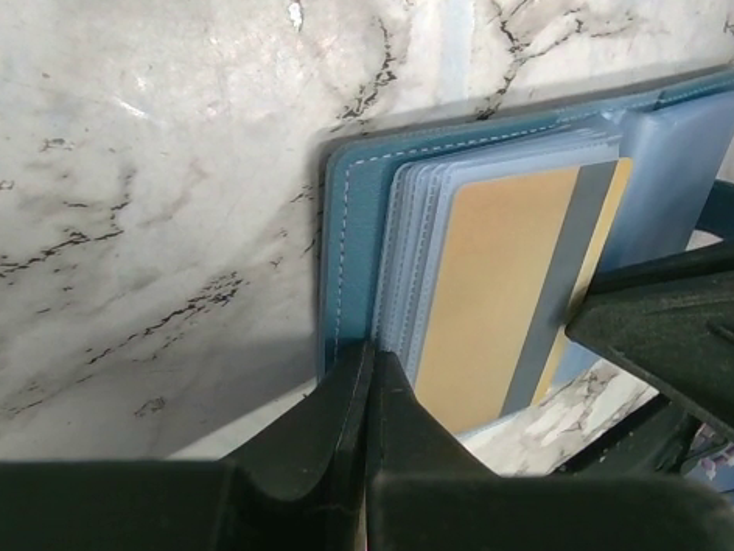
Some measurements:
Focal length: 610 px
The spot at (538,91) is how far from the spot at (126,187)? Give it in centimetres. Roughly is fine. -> Approximately 10 centimetres
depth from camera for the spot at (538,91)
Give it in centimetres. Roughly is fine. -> Approximately 15 centimetres
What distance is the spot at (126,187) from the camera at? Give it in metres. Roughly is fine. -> Approximately 0.10 metres
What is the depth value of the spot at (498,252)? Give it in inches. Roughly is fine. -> Approximately 6 inches
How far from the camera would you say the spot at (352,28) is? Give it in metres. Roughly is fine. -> Approximately 0.11 metres
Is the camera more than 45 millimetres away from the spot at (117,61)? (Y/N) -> Y
